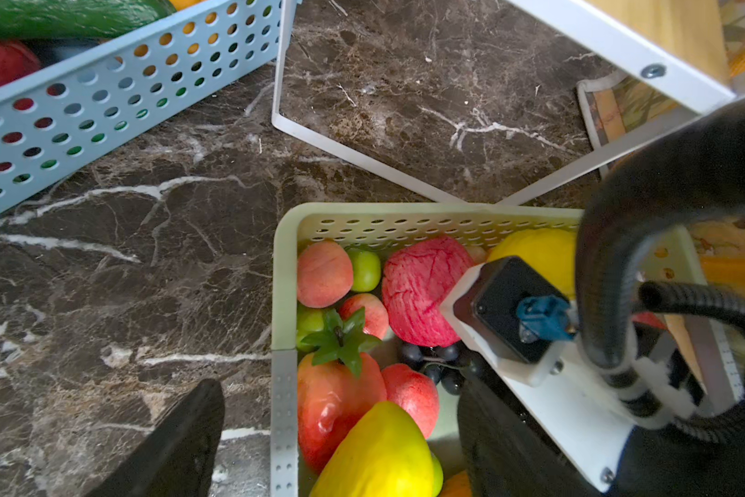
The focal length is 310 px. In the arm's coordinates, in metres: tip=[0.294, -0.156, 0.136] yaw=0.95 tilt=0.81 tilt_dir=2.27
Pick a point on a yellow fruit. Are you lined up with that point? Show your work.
Yellow fruit: pixel (378, 456)
Where the gripper would land if lowered vertically: (298, 368)
Offset right in the picture ≈ 0.030 m
Offset up in the picture ≈ -0.029 m
Picture right, in the arm's axes = (cos(yaw), sin(yaw)) = (cos(0.95), sin(0.95)) = (0.582, 0.813)
Picture up, in the arm's axes = (-sin(yaw), cos(yaw)) = (-0.813, 0.582)
Move = offset right · picture right + offset up · picture up = 0.030 · (0.582, 0.813) + (-0.029) · (-0.813, 0.582) = (0.041, 0.008) m
Target = tip + move = (0.294, -0.156) + (0.041, 0.008) = (0.335, -0.148) m
Distance to move = √(0.041² + 0.008²) = 0.042 m
Lined up (within 0.02 m)? 0.042 ≥ 0.02, so no
